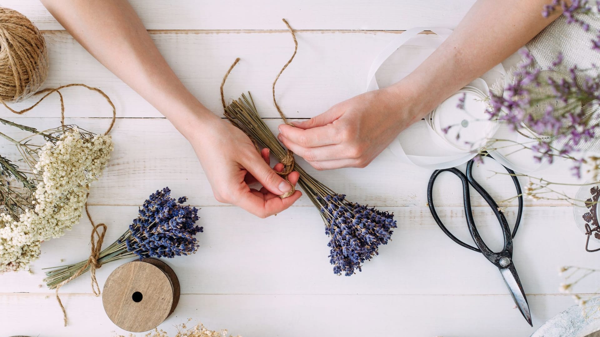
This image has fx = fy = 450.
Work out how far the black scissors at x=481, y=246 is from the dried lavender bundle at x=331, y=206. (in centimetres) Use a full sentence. The 3D distance between the black scissors at x=481, y=246 and the dried lavender bundle at x=331, y=206 comes to 17.3 centimetres.
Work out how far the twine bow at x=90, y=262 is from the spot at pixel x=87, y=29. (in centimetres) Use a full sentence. The 3D distance between the twine bow at x=90, y=262 and the spot at pixel x=87, y=29 comes to 24.9 centimetres.
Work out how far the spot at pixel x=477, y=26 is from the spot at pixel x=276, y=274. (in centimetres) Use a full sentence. The 3D distance between the spot at pixel x=477, y=26 and the spot at pixel x=276, y=274 comes to 34.1 centimetres.
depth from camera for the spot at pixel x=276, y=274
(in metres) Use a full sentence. The spot at pixel x=276, y=274 appears at a camera distance of 0.506 metres.
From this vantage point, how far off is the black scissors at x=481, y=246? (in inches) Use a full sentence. The estimated depth of the black scissors at x=481, y=246 from the camera is 19.2 inches.
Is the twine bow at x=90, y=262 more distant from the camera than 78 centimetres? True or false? false
